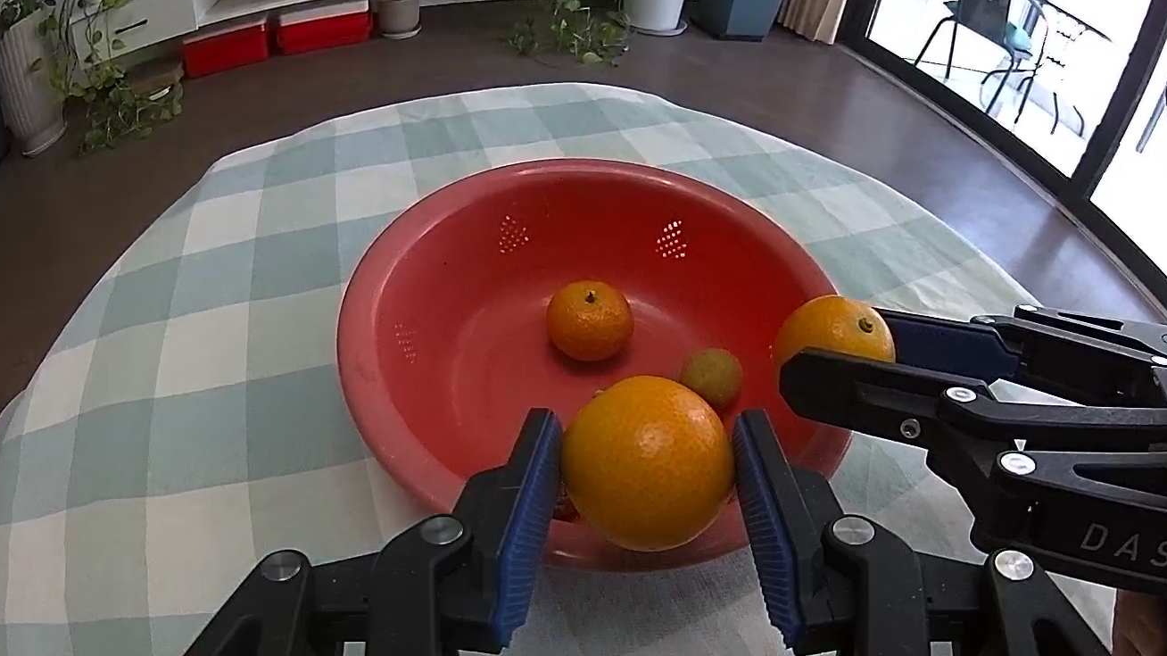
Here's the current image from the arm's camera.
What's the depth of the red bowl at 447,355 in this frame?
around 0.224 m

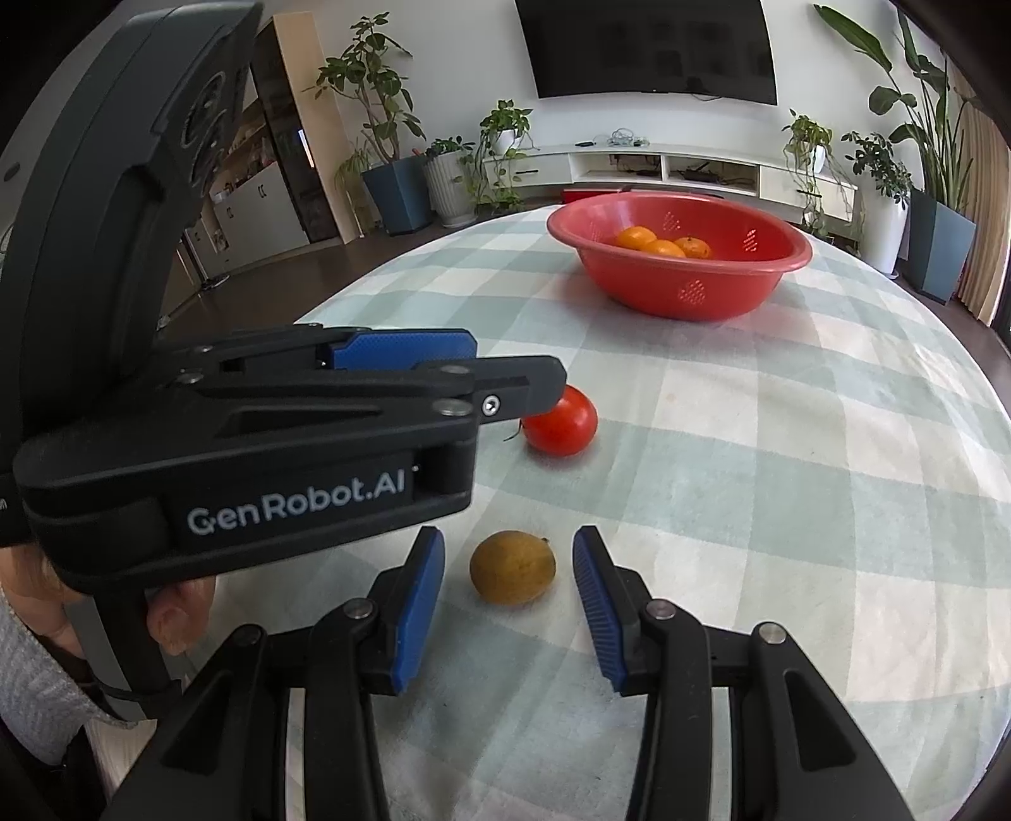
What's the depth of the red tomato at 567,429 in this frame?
around 0.155 m

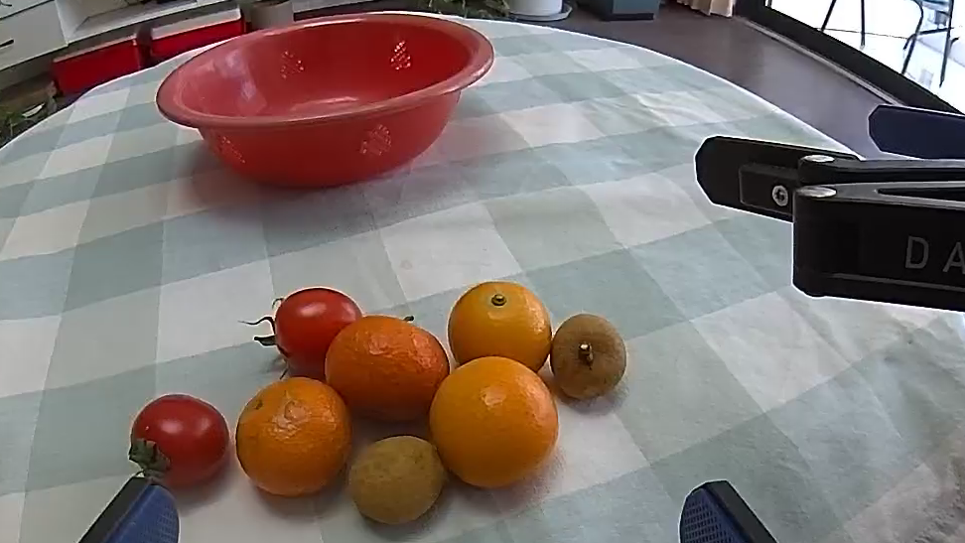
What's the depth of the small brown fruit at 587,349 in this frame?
around 0.198 m

